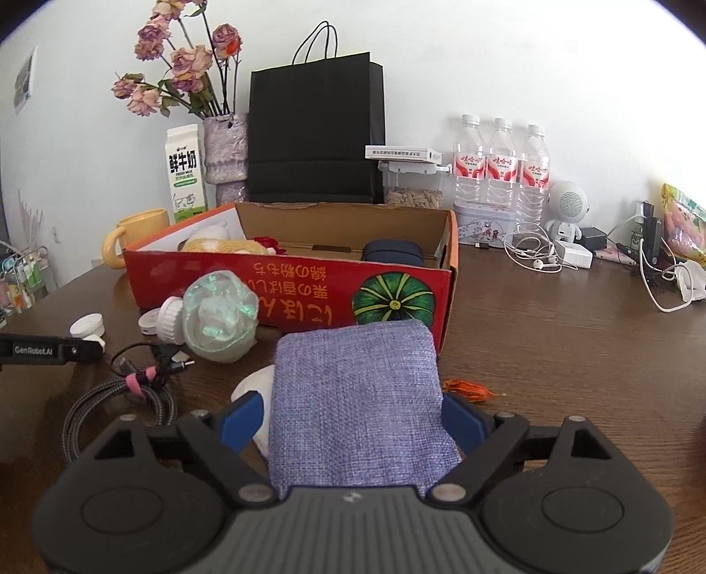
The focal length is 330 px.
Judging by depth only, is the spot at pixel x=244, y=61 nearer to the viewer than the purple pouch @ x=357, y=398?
nope

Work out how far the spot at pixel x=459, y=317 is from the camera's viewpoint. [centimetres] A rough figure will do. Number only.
30

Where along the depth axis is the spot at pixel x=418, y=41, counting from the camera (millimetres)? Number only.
463

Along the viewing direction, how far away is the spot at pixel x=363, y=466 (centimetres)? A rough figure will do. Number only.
12

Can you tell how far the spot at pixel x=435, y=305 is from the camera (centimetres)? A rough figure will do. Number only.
22

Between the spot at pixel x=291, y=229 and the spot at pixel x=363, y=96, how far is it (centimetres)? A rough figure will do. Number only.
26

